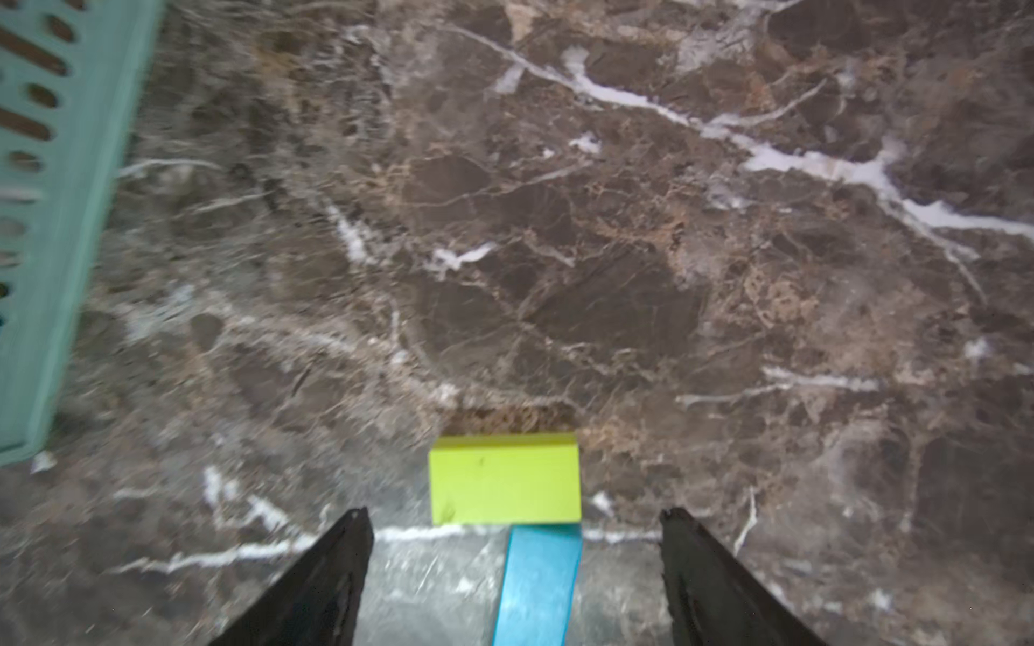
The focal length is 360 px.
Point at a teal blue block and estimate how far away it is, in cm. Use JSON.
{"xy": [543, 557], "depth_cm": 14.6}
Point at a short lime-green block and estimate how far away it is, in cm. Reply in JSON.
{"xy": [501, 478], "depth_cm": 14.6}
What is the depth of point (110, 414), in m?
0.170
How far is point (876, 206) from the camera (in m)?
0.149
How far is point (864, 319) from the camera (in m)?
0.151
